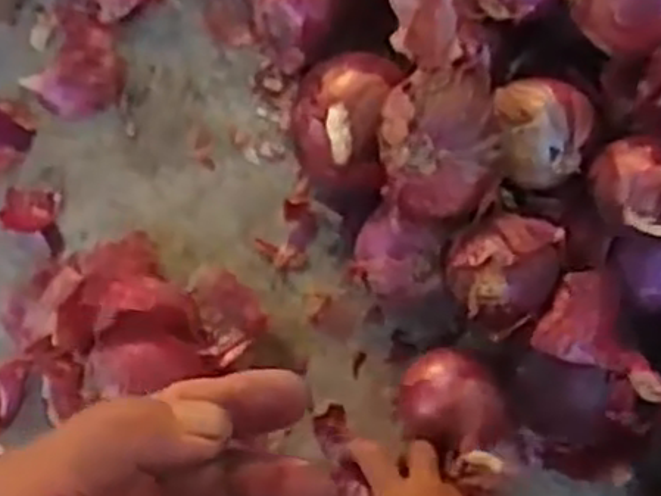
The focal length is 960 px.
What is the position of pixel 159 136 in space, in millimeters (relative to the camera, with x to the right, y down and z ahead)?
(-135, -87, 769)

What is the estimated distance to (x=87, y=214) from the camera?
0.750m

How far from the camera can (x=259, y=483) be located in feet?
0.855

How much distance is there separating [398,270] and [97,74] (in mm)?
285

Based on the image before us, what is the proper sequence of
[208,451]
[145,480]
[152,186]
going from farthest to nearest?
1. [152,186]
2. [145,480]
3. [208,451]

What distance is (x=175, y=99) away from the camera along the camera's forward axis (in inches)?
30.53

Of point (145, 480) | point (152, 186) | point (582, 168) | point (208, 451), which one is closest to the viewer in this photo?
point (208, 451)

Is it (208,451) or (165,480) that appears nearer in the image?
(208,451)

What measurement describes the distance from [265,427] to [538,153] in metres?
0.449

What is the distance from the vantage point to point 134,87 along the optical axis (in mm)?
774

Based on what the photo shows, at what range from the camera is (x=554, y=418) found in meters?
0.734

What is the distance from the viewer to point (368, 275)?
2.271ft

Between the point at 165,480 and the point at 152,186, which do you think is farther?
the point at 152,186

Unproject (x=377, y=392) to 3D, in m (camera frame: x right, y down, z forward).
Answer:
(0.036, 0.111, 0.726)

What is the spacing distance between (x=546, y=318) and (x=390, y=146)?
159mm

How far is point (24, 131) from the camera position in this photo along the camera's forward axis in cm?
75.5

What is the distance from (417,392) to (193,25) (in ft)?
1.127

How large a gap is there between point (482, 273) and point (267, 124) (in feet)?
0.763

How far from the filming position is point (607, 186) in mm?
659

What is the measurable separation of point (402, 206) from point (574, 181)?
13.2cm

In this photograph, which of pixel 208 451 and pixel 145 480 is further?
pixel 145 480

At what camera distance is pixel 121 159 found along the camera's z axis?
2.497 ft

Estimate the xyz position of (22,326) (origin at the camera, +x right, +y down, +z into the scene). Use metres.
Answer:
(-0.233, 0.059, 0.720)
